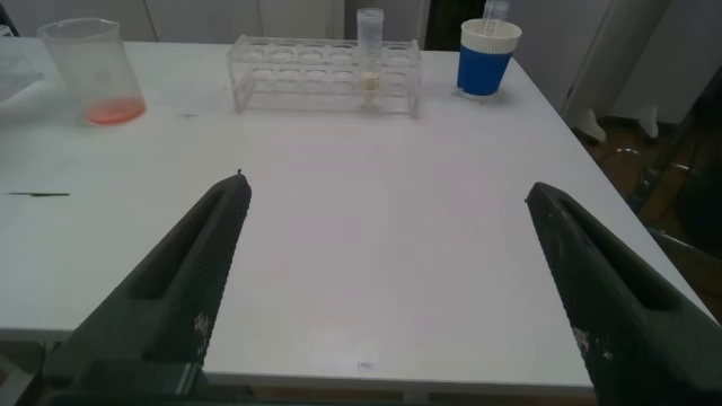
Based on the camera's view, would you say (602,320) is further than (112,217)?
No

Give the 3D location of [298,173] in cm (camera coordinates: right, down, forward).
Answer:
(-6.3, -3.5, 38.7)

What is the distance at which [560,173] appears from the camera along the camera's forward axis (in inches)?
15.55

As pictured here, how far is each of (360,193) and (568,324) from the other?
0.677 feet

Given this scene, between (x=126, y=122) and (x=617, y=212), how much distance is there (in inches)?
22.11

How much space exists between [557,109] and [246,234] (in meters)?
1.659

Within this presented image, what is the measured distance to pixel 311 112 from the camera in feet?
1.581

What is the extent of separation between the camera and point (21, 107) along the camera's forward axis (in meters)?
0.479

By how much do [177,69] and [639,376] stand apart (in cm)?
66.1

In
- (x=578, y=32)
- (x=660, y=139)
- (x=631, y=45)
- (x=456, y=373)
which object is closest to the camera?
(x=456, y=373)

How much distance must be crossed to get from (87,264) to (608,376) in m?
0.350

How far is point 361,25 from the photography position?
432mm

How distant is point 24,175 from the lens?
376 millimetres

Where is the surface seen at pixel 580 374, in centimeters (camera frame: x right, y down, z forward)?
(14.5, 11.0, 23.7)

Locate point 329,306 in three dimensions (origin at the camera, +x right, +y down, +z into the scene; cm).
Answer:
(-2.1, 7.4, 27.1)

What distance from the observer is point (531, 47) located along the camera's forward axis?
1464mm

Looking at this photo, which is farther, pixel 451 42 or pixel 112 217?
pixel 451 42

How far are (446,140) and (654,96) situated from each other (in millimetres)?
1875

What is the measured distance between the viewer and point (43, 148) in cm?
41.1

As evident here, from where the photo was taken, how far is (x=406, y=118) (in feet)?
1.554

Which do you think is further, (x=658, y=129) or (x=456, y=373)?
(x=658, y=129)

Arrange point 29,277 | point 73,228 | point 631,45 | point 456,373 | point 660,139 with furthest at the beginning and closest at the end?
point 660,139
point 631,45
point 73,228
point 29,277
point 456,373

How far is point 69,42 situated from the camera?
1.253 feet
